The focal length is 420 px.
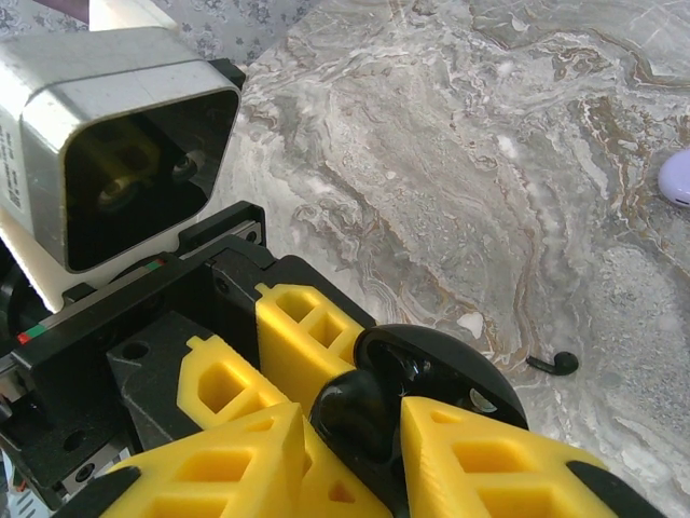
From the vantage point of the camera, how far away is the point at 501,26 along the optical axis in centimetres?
48.3

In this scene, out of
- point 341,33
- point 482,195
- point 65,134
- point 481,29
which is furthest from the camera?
point 341,33

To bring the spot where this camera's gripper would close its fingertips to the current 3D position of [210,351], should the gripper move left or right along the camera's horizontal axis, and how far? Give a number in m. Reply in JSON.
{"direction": "left", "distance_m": 0.035}

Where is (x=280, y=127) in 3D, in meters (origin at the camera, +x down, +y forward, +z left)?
(-0.169, 0.541, 0.084)

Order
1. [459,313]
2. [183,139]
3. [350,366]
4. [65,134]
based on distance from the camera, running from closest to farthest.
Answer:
[65,134] → [183,139] → [350,366] → [459,313]

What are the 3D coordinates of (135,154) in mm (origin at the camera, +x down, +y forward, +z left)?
(-20, 80, 40)

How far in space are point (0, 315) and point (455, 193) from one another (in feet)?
1.130

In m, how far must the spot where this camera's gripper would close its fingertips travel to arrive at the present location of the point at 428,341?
0.027

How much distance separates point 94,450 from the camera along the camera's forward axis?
122mm

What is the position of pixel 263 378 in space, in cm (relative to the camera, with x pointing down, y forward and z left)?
(2.9, 10.3, 2.0)

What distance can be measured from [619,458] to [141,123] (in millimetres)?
308

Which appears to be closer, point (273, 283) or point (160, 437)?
point (160, 437)

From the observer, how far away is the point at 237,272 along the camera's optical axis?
5.06 inches

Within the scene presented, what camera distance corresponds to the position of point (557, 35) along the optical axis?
444mm

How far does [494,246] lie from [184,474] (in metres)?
0.327

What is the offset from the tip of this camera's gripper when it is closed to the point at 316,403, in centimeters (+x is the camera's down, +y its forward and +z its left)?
(0.0, 1.0, 0.8)

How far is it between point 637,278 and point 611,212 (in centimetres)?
6.0

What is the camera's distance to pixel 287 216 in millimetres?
459

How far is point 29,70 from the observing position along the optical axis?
66mm

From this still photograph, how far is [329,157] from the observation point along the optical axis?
0.480m

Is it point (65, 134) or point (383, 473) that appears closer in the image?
point (65, 134)

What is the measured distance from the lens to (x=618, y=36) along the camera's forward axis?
41.4 cm

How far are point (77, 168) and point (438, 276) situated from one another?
31.5 centimetres

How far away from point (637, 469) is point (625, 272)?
13.2 cm

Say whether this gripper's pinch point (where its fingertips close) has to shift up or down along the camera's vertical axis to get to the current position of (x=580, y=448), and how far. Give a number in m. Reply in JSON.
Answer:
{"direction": "down", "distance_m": 0.084}

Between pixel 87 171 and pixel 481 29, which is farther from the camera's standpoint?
pixel 481 29

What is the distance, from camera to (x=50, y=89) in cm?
6.6
